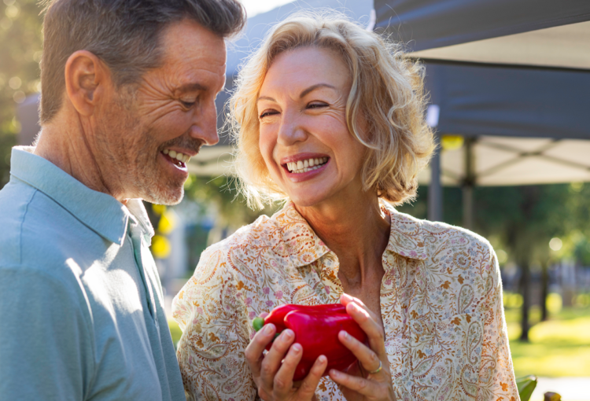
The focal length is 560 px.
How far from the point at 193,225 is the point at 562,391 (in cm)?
4339

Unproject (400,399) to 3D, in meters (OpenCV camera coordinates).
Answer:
(0.40, 0.75, 2.11)

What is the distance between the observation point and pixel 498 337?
7.66 ft

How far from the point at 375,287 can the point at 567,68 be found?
157 centimetres

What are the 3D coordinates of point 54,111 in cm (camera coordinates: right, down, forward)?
(-66, -24, 153)

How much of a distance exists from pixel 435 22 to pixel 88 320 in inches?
66.0

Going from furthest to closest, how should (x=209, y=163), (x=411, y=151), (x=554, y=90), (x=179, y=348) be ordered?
1. (x=209, y=163)
2. (x=554, y=90)
3. (x=411, y=151)
4. (x=179, y=348)

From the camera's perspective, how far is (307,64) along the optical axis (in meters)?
2.22

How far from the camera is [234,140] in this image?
9.53 ft

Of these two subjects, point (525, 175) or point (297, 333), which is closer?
point (297, 333)

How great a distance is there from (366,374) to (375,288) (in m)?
0.59

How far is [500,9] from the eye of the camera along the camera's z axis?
79.0 inches

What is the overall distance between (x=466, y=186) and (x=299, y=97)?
704 centimetres

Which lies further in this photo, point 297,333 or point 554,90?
point 554,90

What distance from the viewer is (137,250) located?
167cm

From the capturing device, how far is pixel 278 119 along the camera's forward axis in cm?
225

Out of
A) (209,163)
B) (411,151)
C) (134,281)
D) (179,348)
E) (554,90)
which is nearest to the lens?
(134,281)

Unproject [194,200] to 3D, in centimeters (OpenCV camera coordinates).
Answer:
(-277, 1, 1544)

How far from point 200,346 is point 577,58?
219 centimetres

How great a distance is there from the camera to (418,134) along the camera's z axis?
2555 millimetres

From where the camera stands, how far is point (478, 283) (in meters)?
2.35

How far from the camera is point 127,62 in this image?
151cm
